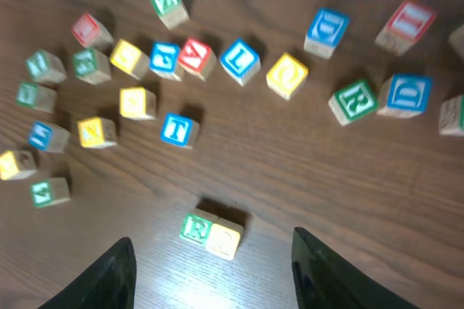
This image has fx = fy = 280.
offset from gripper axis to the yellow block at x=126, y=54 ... 0.092 m to the left, 0.042 m up
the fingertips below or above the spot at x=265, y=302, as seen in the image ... above
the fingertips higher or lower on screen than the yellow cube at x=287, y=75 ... lower
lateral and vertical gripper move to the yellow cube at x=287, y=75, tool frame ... 0.079 m to the right, 0.027 m up
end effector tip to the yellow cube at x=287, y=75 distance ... 0.224 m
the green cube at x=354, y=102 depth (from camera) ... 0.256 m
